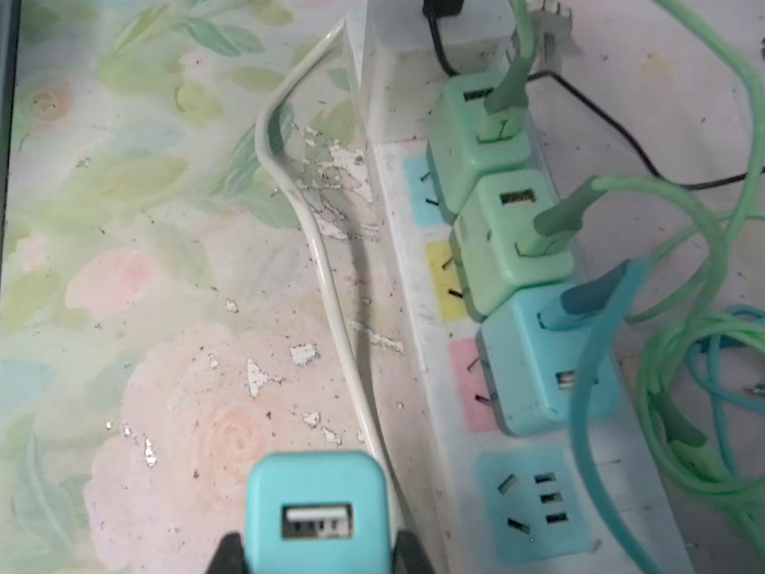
Q1. To wedge a folded napkin into the gap between the free blue socket and the white lead, which side of the white lead should it go against, from the camera's view: left or right?
A1. right

Q2. Discarding the one that sits higher in the picture, which of the plugged blue charger or the free blue socket is kept?
A2. the free blue socket

Q3. Suppose an object were set at the exact midpoint of the white lead and the free blue socket. Would it show up left of the white lead in the image?
A3. no

Q4. If the picture were flipped upside down, would the white lead be below the plugged blue charger?
A4. yes

Q5. If the camera turned toward the plugged blue charger and badly overshot, from which edge of the view would the plugged blue charger leave, right or left?
A5. left

Q6. Moving your eyes upward from the bottom of the picture, which do you hit first: the white lead or the free blue socket?
A6. the free blue socket

